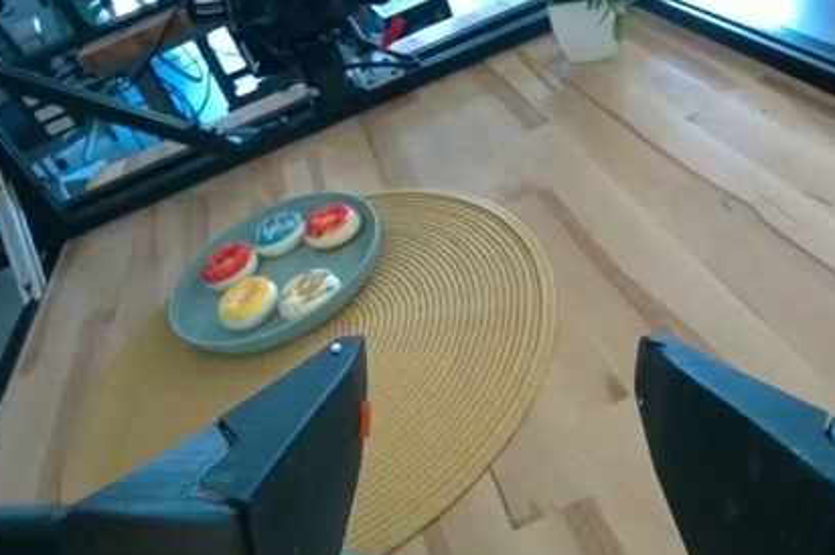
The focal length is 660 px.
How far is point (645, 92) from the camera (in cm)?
61.0
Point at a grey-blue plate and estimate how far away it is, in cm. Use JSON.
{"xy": [193, 304], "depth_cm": 54.9}
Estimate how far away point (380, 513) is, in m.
0.352
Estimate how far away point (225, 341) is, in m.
0.481
